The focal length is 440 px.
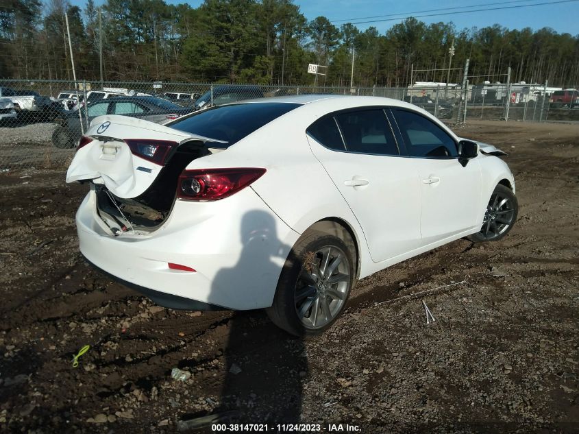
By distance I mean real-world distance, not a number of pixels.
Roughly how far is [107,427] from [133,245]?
1.02 m

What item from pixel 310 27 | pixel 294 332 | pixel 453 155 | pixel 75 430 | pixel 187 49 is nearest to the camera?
pixel 75 430

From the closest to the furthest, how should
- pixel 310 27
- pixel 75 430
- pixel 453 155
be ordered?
pixel 75 430
pixel 453 155
pixel 310 27

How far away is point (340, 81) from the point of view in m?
73.2

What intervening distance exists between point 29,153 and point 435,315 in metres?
11.8

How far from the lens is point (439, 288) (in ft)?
13.1

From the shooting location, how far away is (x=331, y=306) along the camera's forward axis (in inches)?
129

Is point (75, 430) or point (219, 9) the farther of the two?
point (219, 9)

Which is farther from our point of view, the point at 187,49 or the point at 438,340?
the point at 187,49

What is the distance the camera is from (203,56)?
51656mm

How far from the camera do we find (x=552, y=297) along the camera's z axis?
3826 millimetres

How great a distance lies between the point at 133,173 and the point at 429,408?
223 cm

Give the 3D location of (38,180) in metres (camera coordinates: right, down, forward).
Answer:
(-4.94, -0.72, 8.73)

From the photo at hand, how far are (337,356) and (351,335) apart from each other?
292 millimetres

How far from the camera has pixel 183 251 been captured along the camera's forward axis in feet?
8.42

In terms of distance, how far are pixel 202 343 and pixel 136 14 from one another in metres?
68.6

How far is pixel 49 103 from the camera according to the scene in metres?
17.0

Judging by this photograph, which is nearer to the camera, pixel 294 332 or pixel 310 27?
pixel 294 332

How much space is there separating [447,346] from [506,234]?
2.83 metres

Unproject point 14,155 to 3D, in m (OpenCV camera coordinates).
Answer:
(-7.03, -1.56, 11.30)

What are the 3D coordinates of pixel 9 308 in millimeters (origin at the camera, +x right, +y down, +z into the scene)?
(-2218, 721, 3506)

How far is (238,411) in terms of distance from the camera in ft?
8.05

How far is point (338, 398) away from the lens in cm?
257
